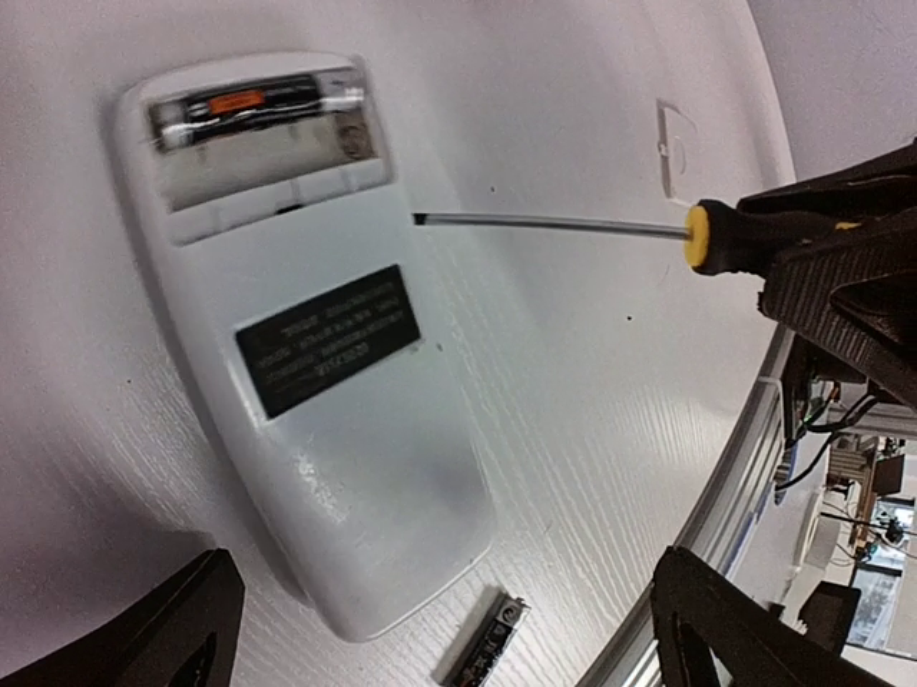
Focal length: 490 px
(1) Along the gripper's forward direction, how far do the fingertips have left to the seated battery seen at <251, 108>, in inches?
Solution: 1.2 inches.
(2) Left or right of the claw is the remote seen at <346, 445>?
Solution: My answer: left.
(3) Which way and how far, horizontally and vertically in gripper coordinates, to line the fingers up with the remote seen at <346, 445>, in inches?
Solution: To line the gripper up with the remote seen at <346, 445> in its own frame, it should move 0.8 inches left and 1.1 inches up.
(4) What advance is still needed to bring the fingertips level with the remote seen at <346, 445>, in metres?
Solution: Roughly 0.015 metres.
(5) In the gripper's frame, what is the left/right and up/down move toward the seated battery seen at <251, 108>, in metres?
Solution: To line the gripper up with the seated battery seen at <251, 108> in its own frame, it should move 0.037 metres left and 0.092 metres up.
